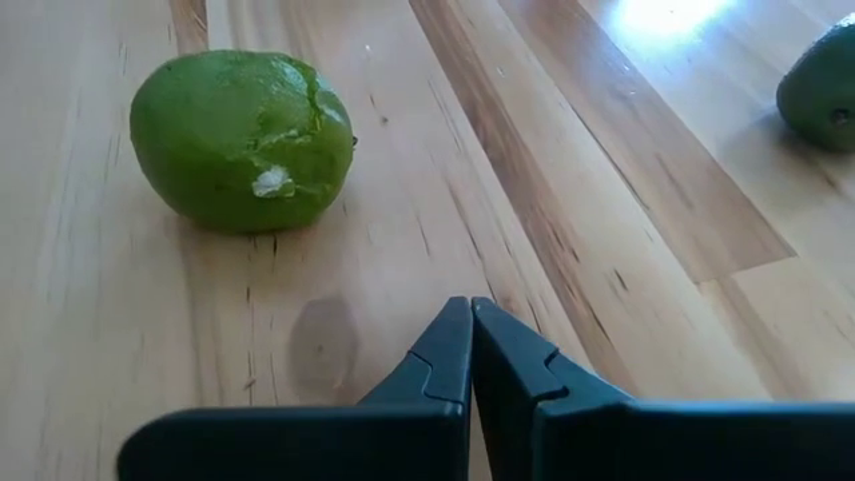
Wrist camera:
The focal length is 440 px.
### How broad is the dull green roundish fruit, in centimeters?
5.4 centimeters

